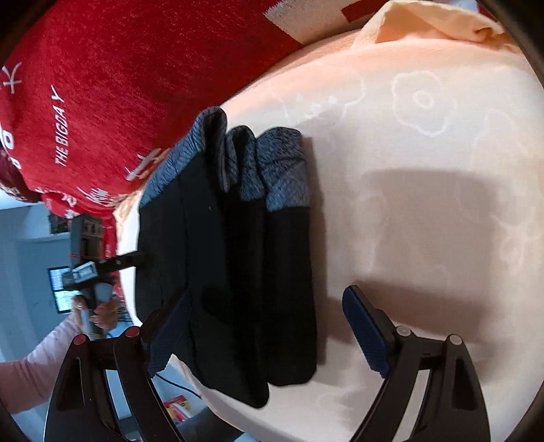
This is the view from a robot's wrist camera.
Question: Estimate how far from the lens the pants at pixel (x=231, y=278) is. Tell me briefly.
Answer: Depth: 11.3 cm.

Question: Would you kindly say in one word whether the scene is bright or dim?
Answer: Bright

Question: The sheet at pixel (x=424, y=153) is how far from the camera? Tell me briefly.
Answer: Approximately 8.2 cm.

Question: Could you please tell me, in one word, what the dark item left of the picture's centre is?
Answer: Pants

Question: Point (x=327, y=263) to the pants at pixel (x=231, y=278), how far? Tell me briefly.
Answer: ~5.8 cm

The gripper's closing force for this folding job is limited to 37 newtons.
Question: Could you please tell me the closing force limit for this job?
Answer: 37 newtons

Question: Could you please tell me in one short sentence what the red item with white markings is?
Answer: It is a piece of fabric with a printed pattern.

Question: What's the z-distance of point (x=259, y=411) from the camera? Tell me briefly.
Answer: 16.4 cm or so.

